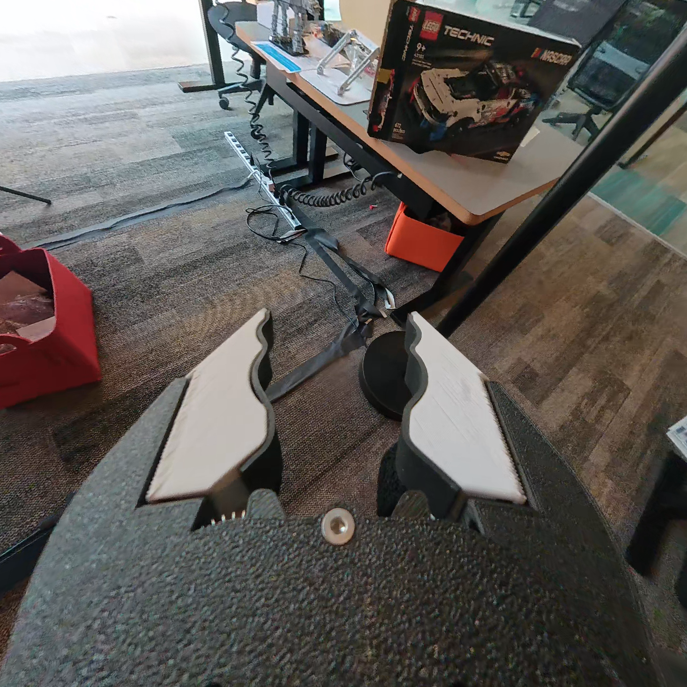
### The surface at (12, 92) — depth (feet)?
~5.7 ft

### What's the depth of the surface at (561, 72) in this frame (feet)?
~2.3 ft

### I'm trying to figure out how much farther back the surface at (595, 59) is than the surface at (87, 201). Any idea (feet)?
~2.9 ft

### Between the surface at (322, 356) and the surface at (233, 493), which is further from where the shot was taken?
the surface at (322, 356)

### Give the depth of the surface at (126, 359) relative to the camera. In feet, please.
~3.5 ft

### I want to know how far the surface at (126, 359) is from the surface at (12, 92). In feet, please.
~6.8 ft

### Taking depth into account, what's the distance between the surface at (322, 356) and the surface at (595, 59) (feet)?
~10.8 ft

